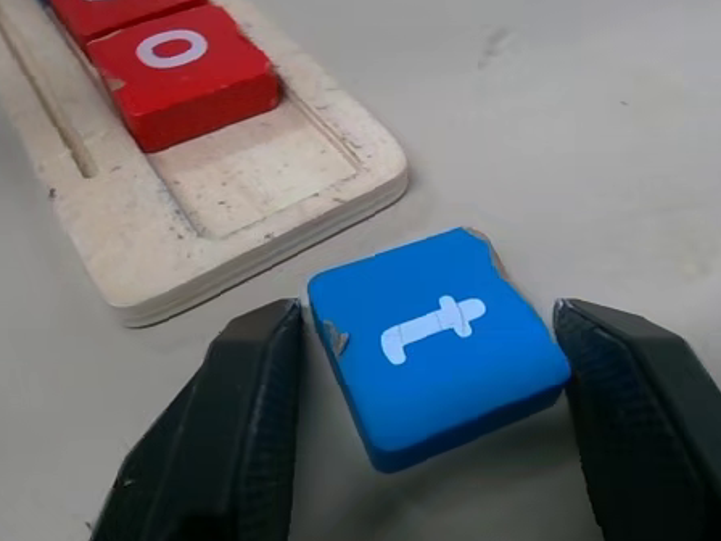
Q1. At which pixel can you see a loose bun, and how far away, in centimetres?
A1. no loose bun in this image

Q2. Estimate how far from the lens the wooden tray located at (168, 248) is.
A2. 10.3 centimeters

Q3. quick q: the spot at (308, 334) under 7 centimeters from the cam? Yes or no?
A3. no

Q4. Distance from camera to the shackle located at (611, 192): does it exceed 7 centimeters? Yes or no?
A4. no shackle visible

